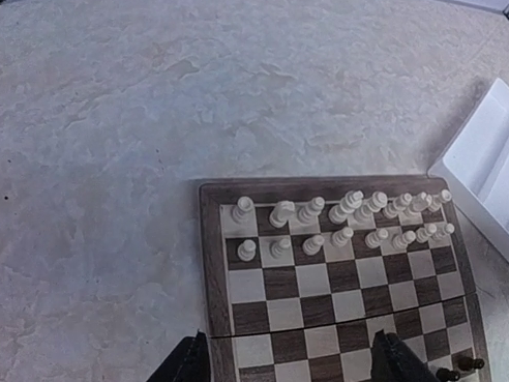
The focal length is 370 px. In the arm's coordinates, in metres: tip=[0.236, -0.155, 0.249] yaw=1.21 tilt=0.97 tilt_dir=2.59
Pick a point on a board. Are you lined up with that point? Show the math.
Board: at (295, 280)
Where the gripper would land, going straight down: (225, 351)
Offset right in the picture: about 0.062 m
Offset up in the picture: about 0.065 m
Picture right, in the arm's axes = (cos(yaw), sin(yaw)) = (cos(1.21), sin(1.21)) = (0.353, 0.936)
Picture up, in the arm's axes = (-sin(yaw), cos(yaw)) = (-0.936, 0.353)
Move = offset right * picture right + offset up * picture up = 0.062 * (0.353, 0.936) + 0.065 * (-0.936, 0.353) = (-0.039, 0.081) m
New position = tip + move = (0.236, -0.155) + (-0.039, 0.081) = (0.197, -0.074) m
Distance to move = sqrt((-0.039)^2 + 0.081^2) = 0.090 m
Lined up (within 0.02 m)? 0.090 >= 0.02, so no
